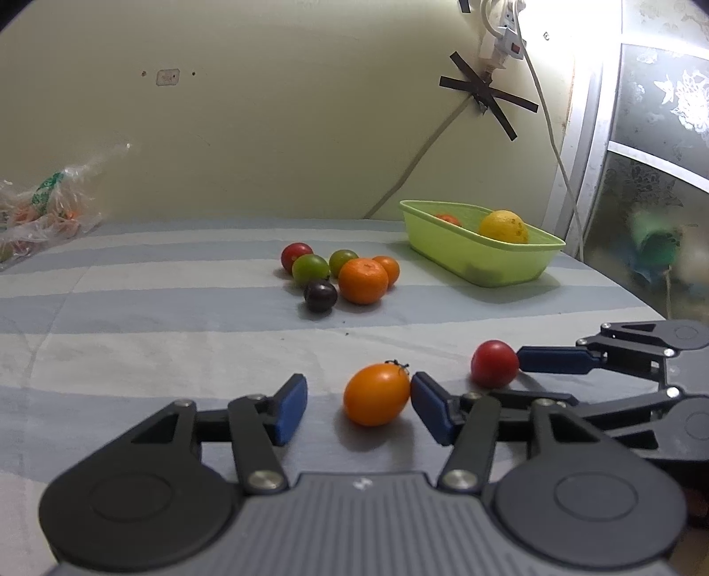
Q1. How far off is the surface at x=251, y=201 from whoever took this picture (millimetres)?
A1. 467 mm.

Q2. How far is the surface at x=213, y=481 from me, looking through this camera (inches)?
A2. 2.2 in.

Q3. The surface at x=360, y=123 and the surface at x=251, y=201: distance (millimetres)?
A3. 205 mm.

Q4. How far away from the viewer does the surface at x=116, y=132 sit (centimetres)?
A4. 33.2 cm.

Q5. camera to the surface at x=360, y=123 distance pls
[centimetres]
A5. 45.7 cm.

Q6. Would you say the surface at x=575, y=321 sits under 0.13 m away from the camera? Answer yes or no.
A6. No.

